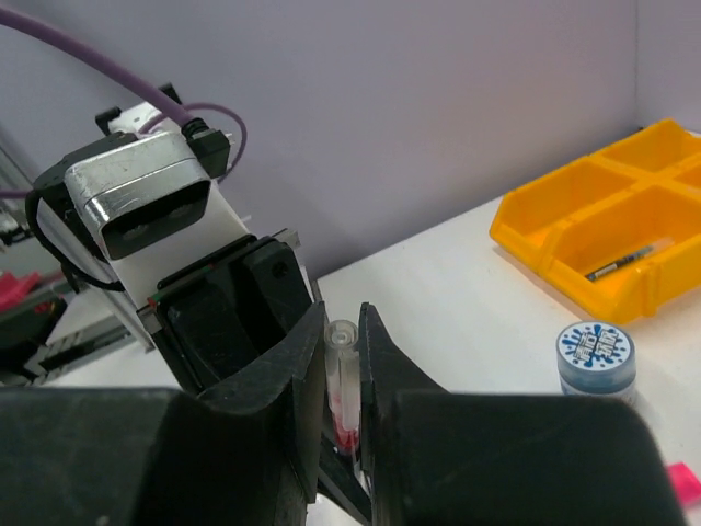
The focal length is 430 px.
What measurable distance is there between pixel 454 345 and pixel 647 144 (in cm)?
44.1

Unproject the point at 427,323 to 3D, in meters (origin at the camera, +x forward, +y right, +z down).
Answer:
(0.584, 0.092, 0.087)

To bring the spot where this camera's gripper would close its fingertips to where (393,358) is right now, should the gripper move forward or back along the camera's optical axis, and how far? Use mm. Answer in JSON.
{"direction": "back", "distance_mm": 54}

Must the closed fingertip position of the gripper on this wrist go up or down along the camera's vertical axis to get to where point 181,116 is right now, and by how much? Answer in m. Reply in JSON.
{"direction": "up", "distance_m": 0.075}

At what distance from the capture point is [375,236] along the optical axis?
808 mm

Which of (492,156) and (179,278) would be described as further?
(492,156)

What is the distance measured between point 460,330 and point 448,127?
1.234 feet

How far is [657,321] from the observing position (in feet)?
1.51

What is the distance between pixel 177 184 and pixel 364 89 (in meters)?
0.59

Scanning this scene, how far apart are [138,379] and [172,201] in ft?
2.20

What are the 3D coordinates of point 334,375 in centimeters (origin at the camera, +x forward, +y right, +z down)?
(13.2, -0.8, 3.5)

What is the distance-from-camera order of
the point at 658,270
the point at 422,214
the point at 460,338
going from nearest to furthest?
the point at 658,270 → the point at 460,338 → the point at 422,214

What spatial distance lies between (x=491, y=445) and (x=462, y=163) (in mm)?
800

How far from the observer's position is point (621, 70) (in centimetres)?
78.3

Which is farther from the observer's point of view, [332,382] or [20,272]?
[20,272]

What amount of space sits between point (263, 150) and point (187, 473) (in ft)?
2.26

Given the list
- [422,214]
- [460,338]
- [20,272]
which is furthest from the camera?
[20,272]

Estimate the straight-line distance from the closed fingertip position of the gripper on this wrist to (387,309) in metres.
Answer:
0.49

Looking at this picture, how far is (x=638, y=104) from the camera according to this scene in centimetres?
82.5

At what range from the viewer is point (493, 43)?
0.70m

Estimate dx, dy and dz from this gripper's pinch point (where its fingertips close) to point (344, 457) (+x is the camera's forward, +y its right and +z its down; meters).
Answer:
(0.028, -0.001, 0.063)

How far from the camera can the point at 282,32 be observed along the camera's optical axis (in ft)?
2.00

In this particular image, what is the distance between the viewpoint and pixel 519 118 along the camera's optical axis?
0.78 m

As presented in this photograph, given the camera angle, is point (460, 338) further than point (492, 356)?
Yes

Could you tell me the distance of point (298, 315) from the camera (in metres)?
0.19

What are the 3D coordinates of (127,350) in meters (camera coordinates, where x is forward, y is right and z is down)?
(0.794, -0.433, 0.168)

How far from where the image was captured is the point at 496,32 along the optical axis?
2.272 feet
